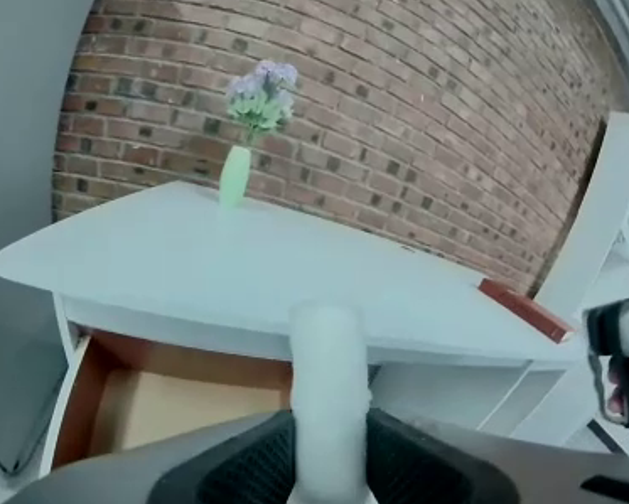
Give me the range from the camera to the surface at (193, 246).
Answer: Around 31.0 centimetres
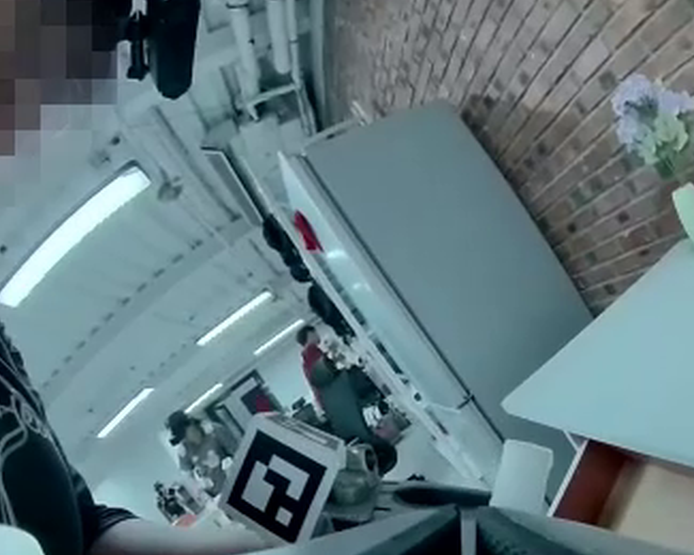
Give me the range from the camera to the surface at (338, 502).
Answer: Around 17.8 centimetres
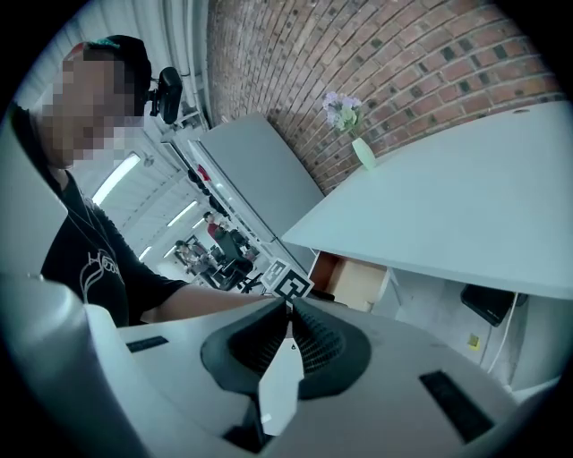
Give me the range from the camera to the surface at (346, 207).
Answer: Around 35.2 centimetres
